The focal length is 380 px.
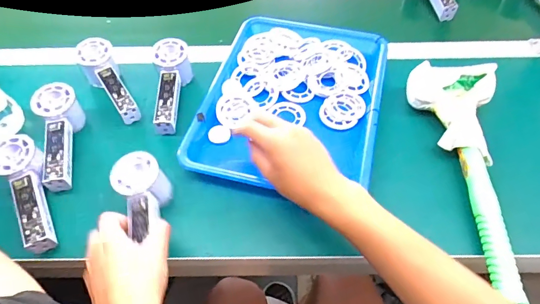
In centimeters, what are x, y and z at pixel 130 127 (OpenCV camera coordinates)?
(-21.0, -3.7, 56.8)

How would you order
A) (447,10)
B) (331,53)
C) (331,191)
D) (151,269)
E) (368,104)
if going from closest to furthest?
(151,269), (331,191), (368,104), (331,53), (447,10)

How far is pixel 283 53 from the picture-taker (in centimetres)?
63.6

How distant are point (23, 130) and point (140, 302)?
382 mm

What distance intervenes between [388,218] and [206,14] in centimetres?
124.2

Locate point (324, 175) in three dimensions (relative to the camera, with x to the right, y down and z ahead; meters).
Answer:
(0.059, 0.025, 0.407)

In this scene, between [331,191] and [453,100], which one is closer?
[331,191]

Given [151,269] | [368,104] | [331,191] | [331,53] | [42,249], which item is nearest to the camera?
[151,269]

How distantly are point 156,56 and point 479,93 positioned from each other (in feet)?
1.557

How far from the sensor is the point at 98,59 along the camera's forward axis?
22.57 inches

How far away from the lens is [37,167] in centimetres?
48.0

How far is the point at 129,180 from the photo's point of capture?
1.462ft

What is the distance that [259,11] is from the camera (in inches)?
53.24

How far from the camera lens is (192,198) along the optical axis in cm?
49.7

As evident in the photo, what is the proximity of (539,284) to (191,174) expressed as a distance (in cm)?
83.2

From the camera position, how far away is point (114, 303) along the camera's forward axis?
0.324 meters

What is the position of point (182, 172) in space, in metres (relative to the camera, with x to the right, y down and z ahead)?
(-0.119, 0.027, 0.512)

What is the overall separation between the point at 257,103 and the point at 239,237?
203 mm

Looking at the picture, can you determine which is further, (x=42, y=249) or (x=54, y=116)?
(x=54, y=116)

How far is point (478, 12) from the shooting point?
34.15 inches

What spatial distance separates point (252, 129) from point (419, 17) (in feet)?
1.911

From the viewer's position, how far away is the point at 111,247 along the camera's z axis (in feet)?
1.185

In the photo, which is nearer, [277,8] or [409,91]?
[409,91]
